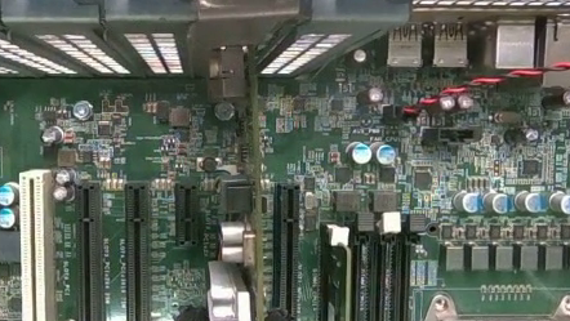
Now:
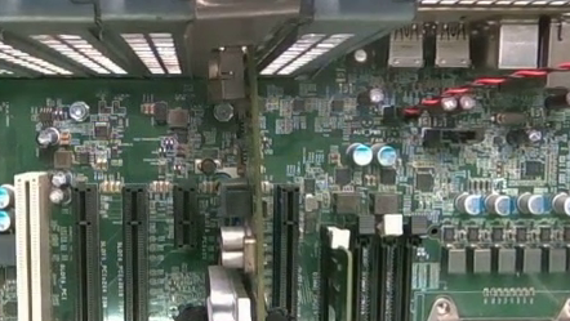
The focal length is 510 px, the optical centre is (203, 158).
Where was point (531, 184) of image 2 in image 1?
[528, 183]
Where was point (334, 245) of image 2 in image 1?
[334, 242]
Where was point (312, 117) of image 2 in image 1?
[312, 117]
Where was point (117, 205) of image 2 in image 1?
[120, 203]
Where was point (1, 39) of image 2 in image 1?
[9, 39]
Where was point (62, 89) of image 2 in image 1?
[66, 88]
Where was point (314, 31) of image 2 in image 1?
[312, 31]
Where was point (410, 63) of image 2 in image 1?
[409, 63]
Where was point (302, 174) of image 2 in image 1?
[302, 173]
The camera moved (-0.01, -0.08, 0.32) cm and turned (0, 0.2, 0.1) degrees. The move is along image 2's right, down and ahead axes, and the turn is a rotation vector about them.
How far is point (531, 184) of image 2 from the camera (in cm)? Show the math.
Match in image 1: (528, 183)
Lens distortion: small
Corrected for the turn = (528, 183) rotated by (0, -0.2, -0.1) degrees = (526, 182)
Shift in x = 526 - 531 = -5 px, too small to triangulate
Depth by eye ≈ 21.1 cm
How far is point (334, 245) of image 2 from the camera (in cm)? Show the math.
Match in image 1: (334, 242)
Lens distortion: small
Corrected for the turn = (334, 242) rotated by (0, -0.2, -0.1) degrees = (332, 242)
Shift in y = 242 - 245 = -3 px, too small to triangulate
Depth by eye ≈ 19.2 cm
